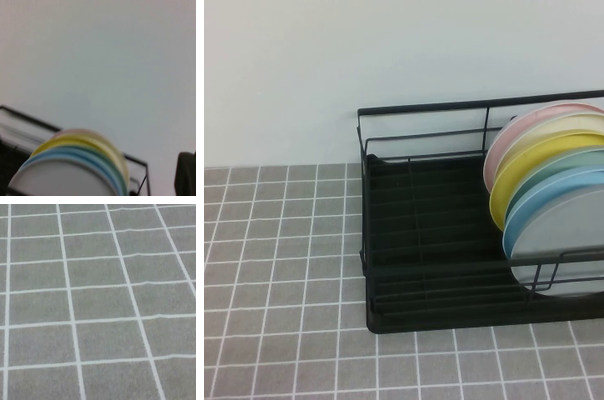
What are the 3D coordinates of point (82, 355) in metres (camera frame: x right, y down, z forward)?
(-0.011, 0.037, 0.334)

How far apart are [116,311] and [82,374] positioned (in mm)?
68

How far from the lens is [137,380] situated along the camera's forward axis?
32.0 centimetres

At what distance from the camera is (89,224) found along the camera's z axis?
1.511 ft

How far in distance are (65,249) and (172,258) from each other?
93 millimetres

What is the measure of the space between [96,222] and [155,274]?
0.094 metres

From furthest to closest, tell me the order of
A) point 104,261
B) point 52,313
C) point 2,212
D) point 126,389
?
point 2,212 → point 104,261 → point 52,313 → point 126,389

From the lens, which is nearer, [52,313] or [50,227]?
[52,313]

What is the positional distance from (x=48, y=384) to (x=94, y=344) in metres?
0.047

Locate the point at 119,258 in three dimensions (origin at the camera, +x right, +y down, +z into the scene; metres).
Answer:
(0.019, -0.038, 0.420)

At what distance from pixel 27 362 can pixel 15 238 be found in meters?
0.155

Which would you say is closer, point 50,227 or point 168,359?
point 168,359

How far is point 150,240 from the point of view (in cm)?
44.2

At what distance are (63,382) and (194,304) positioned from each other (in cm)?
12.3

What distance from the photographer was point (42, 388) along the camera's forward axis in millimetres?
312

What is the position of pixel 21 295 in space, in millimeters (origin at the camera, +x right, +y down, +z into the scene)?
(-61, -5, 380)

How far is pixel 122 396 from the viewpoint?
30.9 centimetres

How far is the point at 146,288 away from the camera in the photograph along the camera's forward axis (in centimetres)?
38.9

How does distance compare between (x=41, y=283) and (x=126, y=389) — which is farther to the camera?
(x=41, y=283)

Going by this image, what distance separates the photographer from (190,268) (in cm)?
41.1

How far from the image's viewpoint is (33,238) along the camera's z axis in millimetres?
442

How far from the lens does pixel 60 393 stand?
310 millimetres

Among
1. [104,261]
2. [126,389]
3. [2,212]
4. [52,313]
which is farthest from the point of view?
[2,212]
